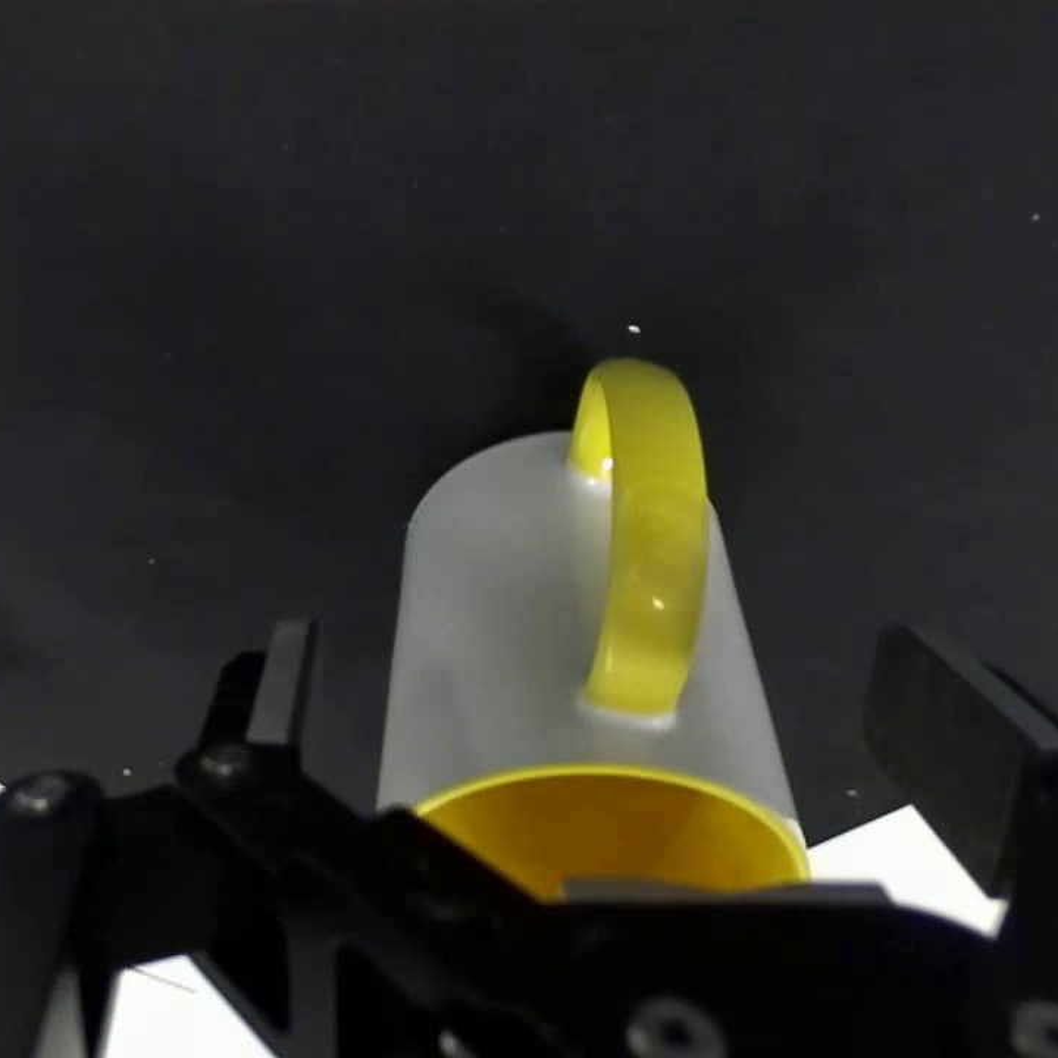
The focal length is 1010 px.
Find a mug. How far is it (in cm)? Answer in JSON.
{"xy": [578, 751], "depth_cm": 16.8}
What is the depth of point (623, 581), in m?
0.161
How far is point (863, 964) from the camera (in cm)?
8.0
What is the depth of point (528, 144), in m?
0.195
